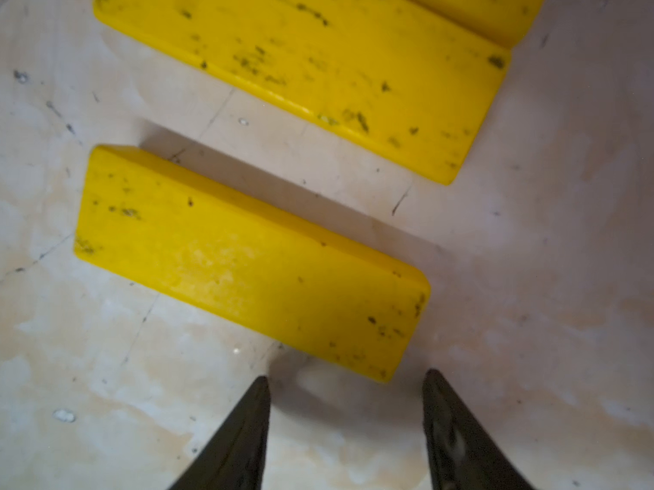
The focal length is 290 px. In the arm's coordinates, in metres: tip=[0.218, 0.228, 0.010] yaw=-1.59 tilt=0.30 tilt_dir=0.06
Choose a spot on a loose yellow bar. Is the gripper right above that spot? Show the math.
Loose yellow bar: pixel (250, 265)
Where the gripper would land: (341, 387)
Offset right in the picture ≈ -0.024 m
Offset up in the picture ≈ 0.045 m
Picture right, in the arm's axes = (cos(yaw), sin(yaw)) = (cos(-1.59), sin(-1.59)) = (-0.019, -1.000)
Picture up, in the arm's axes = (-sin(yaw), cos(yaw)) = (1.000, -0.019)
Move = offset right × picture right + offset up × picture up = -0.024 × (-0.019, -1.000) + 0.045 × (1.000, -0.019) = (0.045, 0.023) m
Goal = tip + move = (0.218, 0.228) + (0.045, 0.023) = (0.263, 0.251) m
Distance to move = √(0.045² + 0.023²) = 0.051 m
Lined up (within 0.02 m)? 0.051 ≥ 0.02, so no
